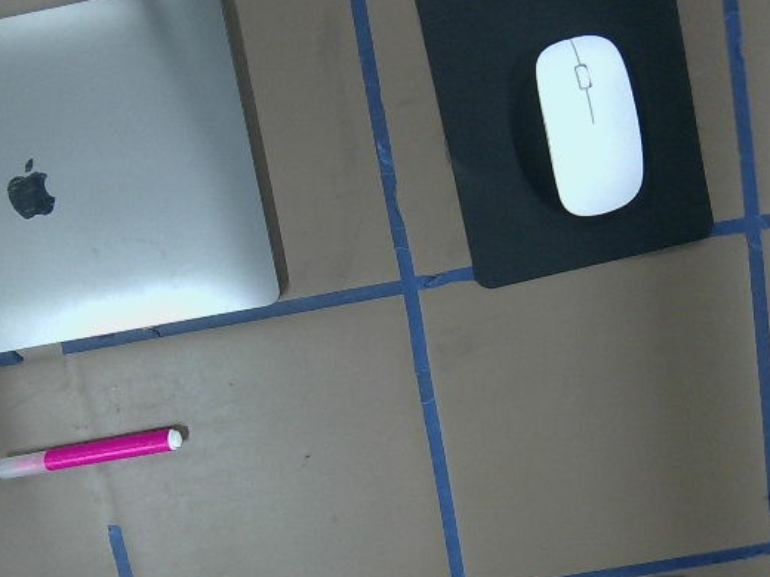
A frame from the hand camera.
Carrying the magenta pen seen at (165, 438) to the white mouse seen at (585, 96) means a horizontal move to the right in the frame.
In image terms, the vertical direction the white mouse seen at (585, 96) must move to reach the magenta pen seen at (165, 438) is down.
